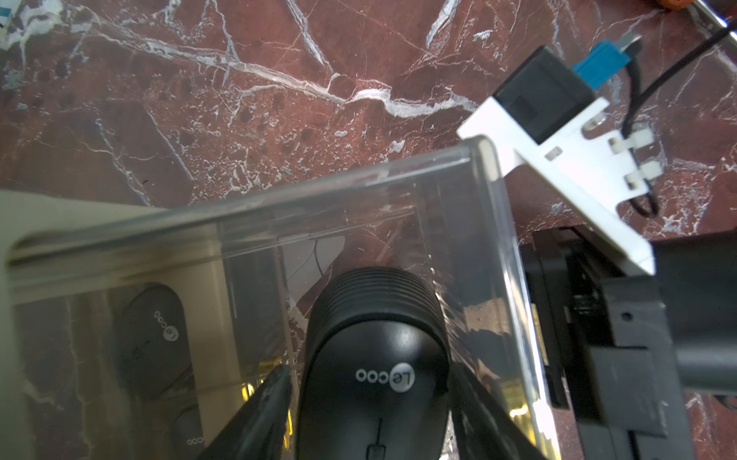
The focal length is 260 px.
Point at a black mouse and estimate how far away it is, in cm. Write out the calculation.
Position in the image: (374, 382)
Edge pixels: (305, 363), (448, 364)
Span in pixels = √((448 − 305)² + (364 − 363)²) = 143 px
Real span ≈ 5.0 cm
Depth = focal length × real span / span in pixels = 260 × 5.0 / 143 = 9.1 cm
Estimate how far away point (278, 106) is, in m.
0.210
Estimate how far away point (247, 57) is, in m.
0.211
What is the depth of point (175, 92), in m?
0.213
